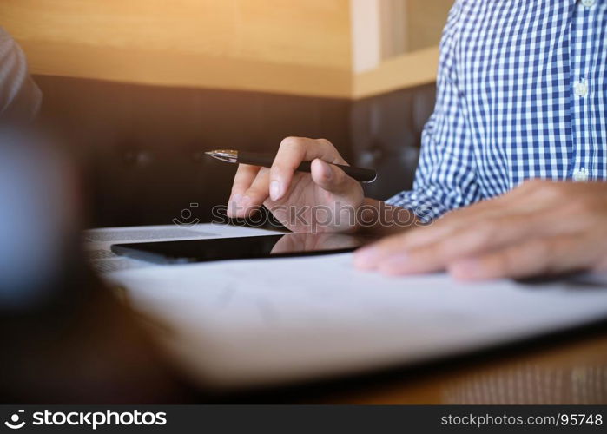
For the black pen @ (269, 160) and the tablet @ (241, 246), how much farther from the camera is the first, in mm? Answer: The black pen @ (269, 160) is farther by 129 millimeters.
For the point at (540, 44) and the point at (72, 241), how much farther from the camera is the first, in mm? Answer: The point at (540, 44) is farther by 392 millimeters.
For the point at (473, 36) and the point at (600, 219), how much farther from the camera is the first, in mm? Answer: The point at (473, 36) is farther by 427 millimeters.
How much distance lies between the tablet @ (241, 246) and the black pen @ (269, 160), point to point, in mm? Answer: I get 146 millimeters.
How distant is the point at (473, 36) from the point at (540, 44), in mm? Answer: Close to 92 millimeters.
